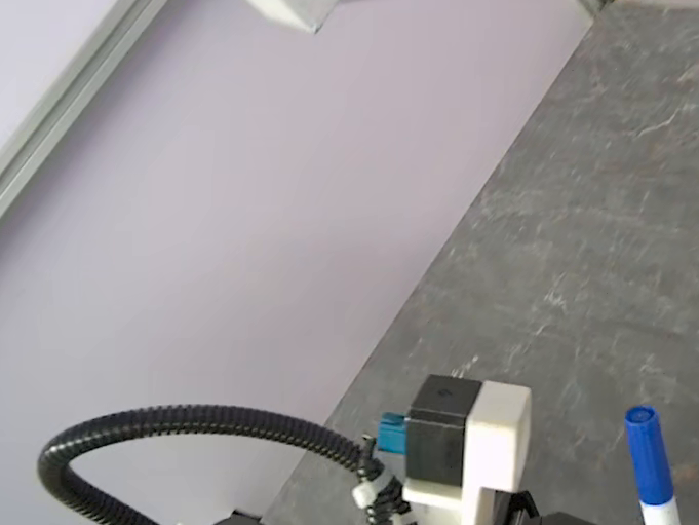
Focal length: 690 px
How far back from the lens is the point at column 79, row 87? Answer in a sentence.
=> Measured from the camera, the point at column 79, row 87 is 672 millimetres away.
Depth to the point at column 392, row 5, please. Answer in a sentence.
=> Looking through the camera, the point at column 392, row 5 is about 747 millimetres away.
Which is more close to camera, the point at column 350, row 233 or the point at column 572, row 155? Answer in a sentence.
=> Between the point at column 350, row 233 and the point at column 572, row 155, the lens is nearest to the point at column 572, row 155.
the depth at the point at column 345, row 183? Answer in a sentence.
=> The camera's distance to the point at column 345, row 183 comes out to 780 millimetres.
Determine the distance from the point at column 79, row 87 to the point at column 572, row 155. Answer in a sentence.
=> Measured point to point, the point at column 79, row 87 and the point at column 572, row 155 are 460 millimetres apart.
